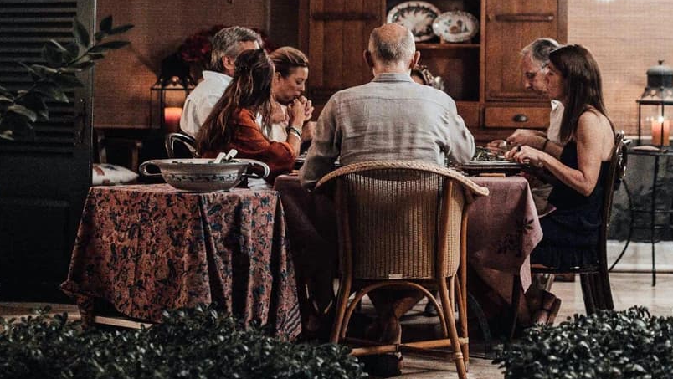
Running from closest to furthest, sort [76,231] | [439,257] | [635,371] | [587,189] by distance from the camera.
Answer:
1. [635,371]
2. [439,257]
3. [587,189]
4. [76,231]

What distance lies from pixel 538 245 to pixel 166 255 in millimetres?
1711

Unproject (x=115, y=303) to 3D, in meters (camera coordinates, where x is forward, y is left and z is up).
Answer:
(4.21, 0.85, -0.44)

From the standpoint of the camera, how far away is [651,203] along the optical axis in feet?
24.4

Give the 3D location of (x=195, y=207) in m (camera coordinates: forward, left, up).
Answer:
(3.89, 0.51, -0.06)

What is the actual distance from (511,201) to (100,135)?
4396 mm

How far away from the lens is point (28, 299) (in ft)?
19.6

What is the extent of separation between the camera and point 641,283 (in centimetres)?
704

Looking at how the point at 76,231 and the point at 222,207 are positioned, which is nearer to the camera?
the point at 222,207

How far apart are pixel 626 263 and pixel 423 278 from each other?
13.5 ft

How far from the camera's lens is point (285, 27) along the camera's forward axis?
8043 mm

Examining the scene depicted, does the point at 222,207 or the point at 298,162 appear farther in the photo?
the point at 298,162

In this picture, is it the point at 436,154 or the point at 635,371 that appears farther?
the point at 436,154

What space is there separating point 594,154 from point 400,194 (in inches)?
48.0

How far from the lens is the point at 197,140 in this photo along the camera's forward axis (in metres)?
4.51

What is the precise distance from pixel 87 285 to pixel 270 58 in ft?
4.42

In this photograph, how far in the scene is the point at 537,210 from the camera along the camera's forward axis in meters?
4.81

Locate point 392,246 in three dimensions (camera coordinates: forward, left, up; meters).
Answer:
(3.89, -0.20, -0.21)

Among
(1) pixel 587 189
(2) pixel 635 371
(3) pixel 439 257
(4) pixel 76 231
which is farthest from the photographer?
(4) pixel 76 231

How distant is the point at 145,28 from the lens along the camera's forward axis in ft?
26.8

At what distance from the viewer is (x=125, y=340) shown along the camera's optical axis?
262 centimetres

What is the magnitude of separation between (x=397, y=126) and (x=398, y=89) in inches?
5.7

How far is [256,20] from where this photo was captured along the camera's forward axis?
8029 millimetres
